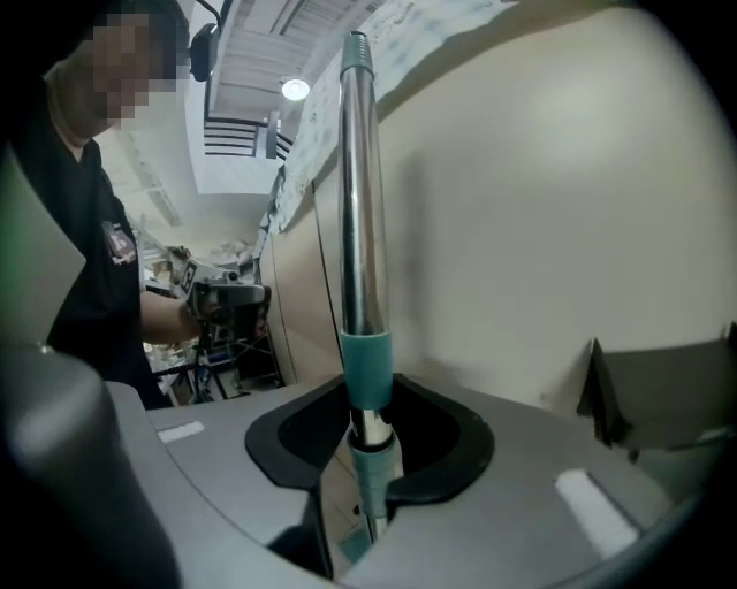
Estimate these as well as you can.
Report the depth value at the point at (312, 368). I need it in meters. 0.768
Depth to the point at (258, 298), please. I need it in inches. 9.2
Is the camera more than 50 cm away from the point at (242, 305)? nope
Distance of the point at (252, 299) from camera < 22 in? yep
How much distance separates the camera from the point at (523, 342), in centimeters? 14.2
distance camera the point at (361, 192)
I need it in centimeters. 9.1
